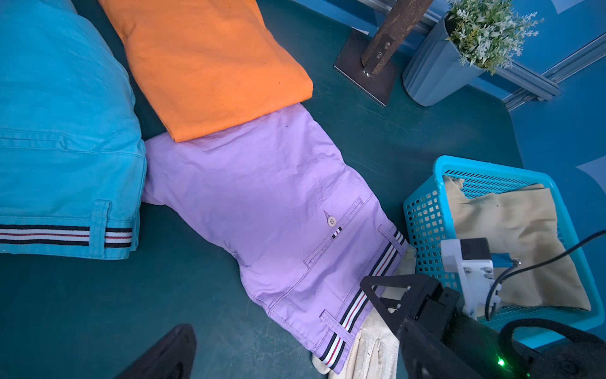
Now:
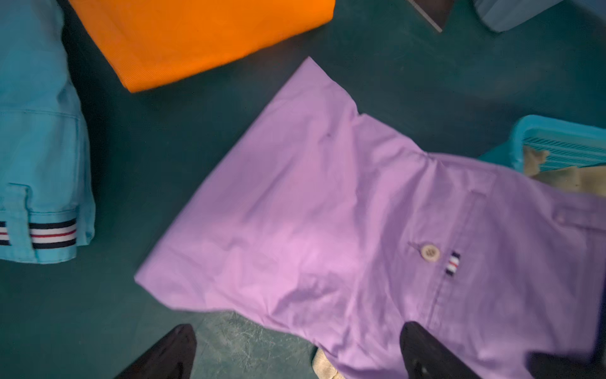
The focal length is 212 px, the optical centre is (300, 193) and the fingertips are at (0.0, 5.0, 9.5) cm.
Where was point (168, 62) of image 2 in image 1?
[203, 123]
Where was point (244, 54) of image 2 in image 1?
[253, 118]
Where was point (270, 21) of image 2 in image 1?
[270, 98]
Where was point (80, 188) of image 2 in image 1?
[139, 205]
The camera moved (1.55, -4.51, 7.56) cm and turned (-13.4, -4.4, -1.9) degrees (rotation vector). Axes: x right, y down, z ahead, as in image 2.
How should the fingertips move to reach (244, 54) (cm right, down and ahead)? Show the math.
Match in image 1: (253, 118)
Lens distortion: small
Without the rotation = (253, 118) rotated by (13.4, 4.4, 1.9) degrees = (269, 56)
Parallax in x = 269 − 244 = 25 px
Pixels from centre = 269 − 300 = -31 px
Depth = (focal length × move right − pixels from centre × move ahead) / parallax = (212 × 1.55 − (-31) × 7.56) / 25 = (328.6 − (-234.36)) / 25 = 562.96 / 25 = 22.5 cm
Right of the camera ≈ -5.9 cm
Down from the camera ≈ -13.9 cm
Offset = (right, down, depth) − fingertips = (-5.9, -13.9, 22.5) − (0.0, 5.0, 9.5) = (-5.9, -18.9, 13.0) cm
Would the fingertips close on that exact spot? no
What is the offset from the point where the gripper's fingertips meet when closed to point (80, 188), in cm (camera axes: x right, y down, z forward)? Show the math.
Match in image 1: (139, 205)
Lens distortion: small
Without the rotation = (139, 205) rotated by (13.4, 4.4, 1.9) degrees = (161, 151)
Parallax in x = 161 − 80 = 81 px
Pixels from centre = 161 − 300 = -139 px
Depth = (focal length × move right − pixels from centre × move ahead) / parallax = (212 × 1.55 − (-139) × 7.56) / 81 = (328.6 − (-1050.84)) / 81 = 1379.44 / 81 = 17.0 cm
Right of the camera = (x − centre x) × depth / focal length = (80 − 300) × 17.0 / 212 = -17.6 cm
Down from the camera = (y − centre y) × depth / focal length = (188 − 193) × 17.0 / 212 = -0.4 cm
Offset = (right, down, depth) − fingertips = (-17.6, -0.4, 17.0) − (0.0, 5.0, 9.5) = (-17.6, -5.4, 7.5) cm
Would the fingertips close on that exact spot? no
